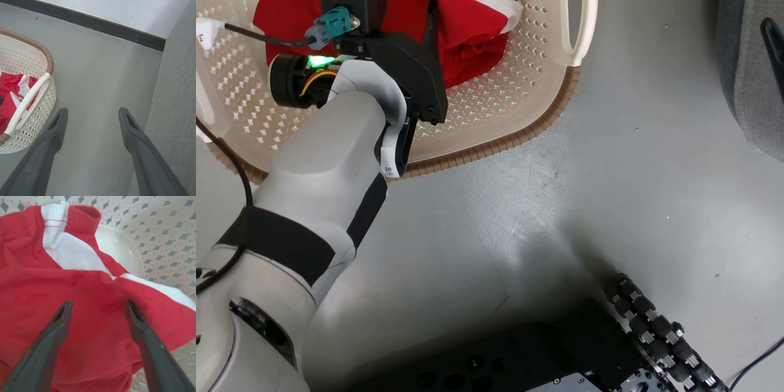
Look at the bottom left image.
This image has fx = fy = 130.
### which one closer to camera, the surface at (x=166, y=217) or the surface at (x=166, y=336)?
Should be the surface at (x=166, y=336).

### What distance is the surface at (x=185, y=282) from the camera at?
That's 13.3 cm.

### camera to the laundry basket located at (x=195, y=250) distance pls
12.1 cm.

### Compute the depth of the red garment located at (x=4, y=277) in camera coordinates.
11.5 cm.

### Compute the depth of the surface at (x=182, y=212) in camera coordinates.
It's 11.9 cm away.

### How far off is the surface at (x=55, y=203) from whoever took this picture?
That's 11.5 cm.

